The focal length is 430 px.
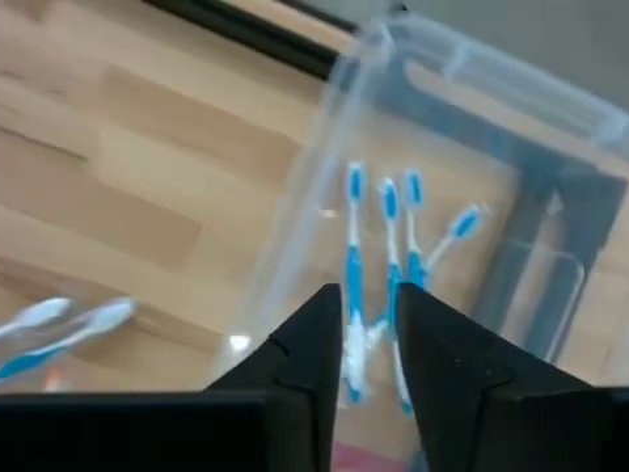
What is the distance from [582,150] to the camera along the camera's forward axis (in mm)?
334

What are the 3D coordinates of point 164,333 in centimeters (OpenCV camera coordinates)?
(-11.5, 7.5, 33.6)

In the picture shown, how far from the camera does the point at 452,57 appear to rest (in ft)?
0.64

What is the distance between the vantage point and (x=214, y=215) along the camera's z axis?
1.105 ft

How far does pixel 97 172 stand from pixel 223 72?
0.403ft

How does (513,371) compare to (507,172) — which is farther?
(507,172)

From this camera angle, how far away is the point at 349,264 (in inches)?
13.23

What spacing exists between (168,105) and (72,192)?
9.8 centimetres

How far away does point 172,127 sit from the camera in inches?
13.16

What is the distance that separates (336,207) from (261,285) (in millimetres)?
85

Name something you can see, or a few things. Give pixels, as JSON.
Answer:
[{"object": "clear bin", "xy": [628, 146]}]

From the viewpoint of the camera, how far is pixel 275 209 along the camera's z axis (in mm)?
338

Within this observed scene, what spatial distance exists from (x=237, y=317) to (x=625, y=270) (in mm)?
331

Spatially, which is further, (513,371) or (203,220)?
(203,220)

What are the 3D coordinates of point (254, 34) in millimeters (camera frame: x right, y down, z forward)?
(-45, -153, 324)

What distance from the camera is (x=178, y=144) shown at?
0.34m

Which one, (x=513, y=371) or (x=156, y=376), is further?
(x=156, y=376)

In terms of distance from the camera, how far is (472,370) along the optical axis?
6.4 cm
